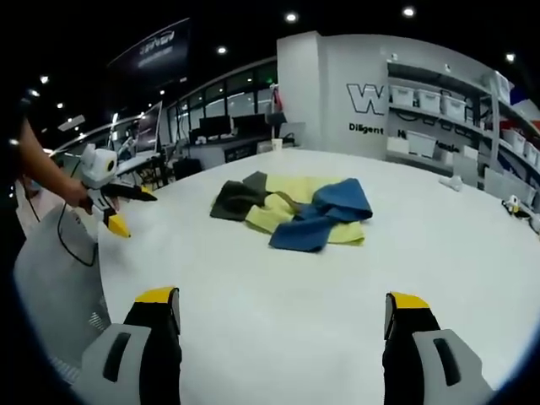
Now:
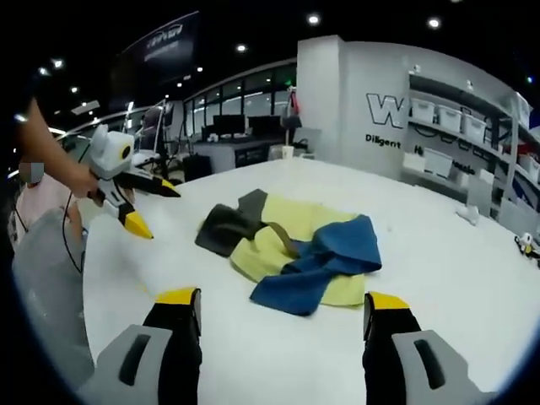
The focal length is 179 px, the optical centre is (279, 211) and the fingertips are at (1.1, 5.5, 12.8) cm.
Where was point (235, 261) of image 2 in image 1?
[251, 221]
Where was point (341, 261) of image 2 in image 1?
[338, 210]
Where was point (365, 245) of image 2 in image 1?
[356, 197]
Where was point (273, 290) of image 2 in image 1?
[287, 235]
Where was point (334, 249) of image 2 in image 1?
[331, 202]
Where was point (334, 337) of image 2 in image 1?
[344, 265]
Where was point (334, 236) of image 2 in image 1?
[330, 193]
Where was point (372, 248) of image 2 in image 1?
[362, 199]
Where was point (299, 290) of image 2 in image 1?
[308, 233]
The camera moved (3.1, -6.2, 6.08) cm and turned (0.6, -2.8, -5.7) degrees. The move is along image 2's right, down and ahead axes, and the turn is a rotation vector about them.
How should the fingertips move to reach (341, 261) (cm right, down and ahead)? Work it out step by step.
Same point in image 1: (338, 210)
Lens distortion: too large to triangulate
Depth: about 25.2 cm
Right of the camera: about 9.3 cm
Down from the camera: about 7.7 cm
From the fingertips = (right, down, depth) - fingertips = (9.3, 7.7, 25.2) - (1.1, 5.5, 12.8) = (8.2, 2.2, 12.4) cm
If I closed now, would that point be between the fingertips? no
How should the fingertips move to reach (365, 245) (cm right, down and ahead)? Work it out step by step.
Same point in image 1: (356, 197)
Lens distortion: too large to triangulate
Depth: about 26.4 cm
Right of the camera: about 14.0 cm
Down from the camera: about 5.5 cm
From the fingertips = (right, down, depth) - fingertips = (14.0, 5.5, 26.4) - (1.1, 5.5, 12.8) = (12.9, 0.0, 13.6) cm
If I closed now, would that point be between the fingertips? no
